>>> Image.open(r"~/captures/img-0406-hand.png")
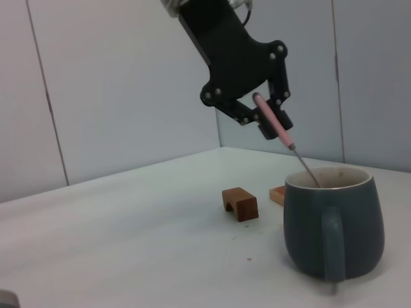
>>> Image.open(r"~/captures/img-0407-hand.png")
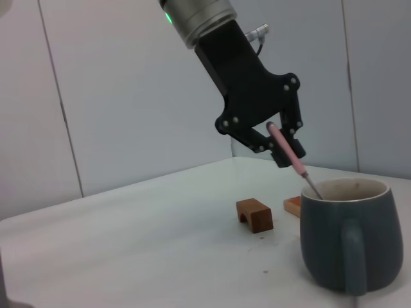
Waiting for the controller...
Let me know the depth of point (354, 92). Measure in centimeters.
70.4 cm
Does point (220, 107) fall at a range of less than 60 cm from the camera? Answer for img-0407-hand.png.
no
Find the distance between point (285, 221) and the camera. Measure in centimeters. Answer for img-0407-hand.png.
54.4 cm
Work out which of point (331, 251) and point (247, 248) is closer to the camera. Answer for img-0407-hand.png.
point (331, 251)
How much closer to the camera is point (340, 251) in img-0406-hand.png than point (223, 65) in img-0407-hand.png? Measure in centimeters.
6.5 cm
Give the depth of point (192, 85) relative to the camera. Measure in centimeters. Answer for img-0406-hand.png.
100.6 cm
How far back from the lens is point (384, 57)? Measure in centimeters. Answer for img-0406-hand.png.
62.8 cm
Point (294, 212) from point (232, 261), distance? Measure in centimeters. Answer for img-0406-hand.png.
10.4 cm
